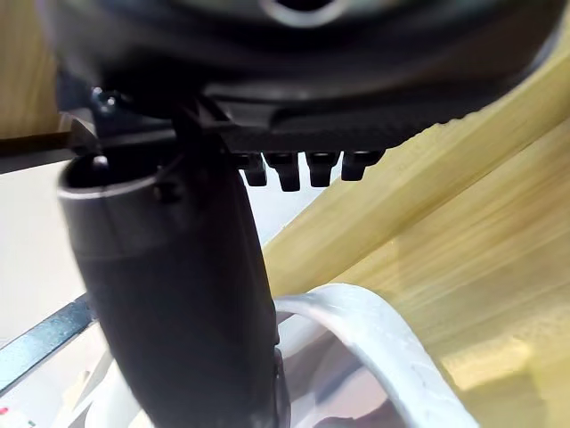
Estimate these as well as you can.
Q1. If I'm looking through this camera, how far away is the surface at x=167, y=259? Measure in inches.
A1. ~2.0 inches

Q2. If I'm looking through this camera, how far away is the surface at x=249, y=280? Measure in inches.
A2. ~2.5 inches

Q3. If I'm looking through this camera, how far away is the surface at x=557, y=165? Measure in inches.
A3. ~5.0 inches

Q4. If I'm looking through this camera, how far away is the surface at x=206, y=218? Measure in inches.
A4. ~2.1 inches

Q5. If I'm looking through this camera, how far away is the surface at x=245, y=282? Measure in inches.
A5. ~2.4 inches

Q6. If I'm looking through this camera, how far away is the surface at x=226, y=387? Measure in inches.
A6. ~2.5 inches

